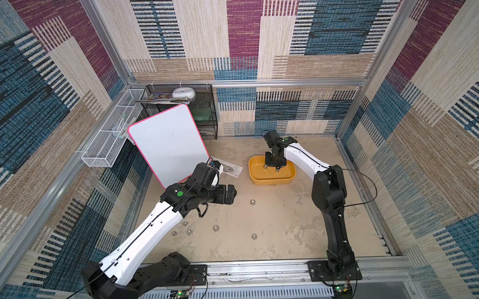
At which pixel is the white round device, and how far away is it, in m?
(178, 92), 0.915 m
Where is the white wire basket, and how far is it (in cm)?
(101, 151), 71.4 cm
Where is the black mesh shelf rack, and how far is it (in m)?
(156, 101), 0.807 m
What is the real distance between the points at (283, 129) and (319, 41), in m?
0.528
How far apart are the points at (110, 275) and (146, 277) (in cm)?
14.3
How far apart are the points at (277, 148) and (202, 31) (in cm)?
57.5
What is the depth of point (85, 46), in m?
0.698
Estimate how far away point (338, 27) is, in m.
0.785
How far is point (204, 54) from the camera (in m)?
0.854
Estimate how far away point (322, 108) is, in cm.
111.5
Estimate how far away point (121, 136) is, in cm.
75.5
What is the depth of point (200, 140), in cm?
96.4
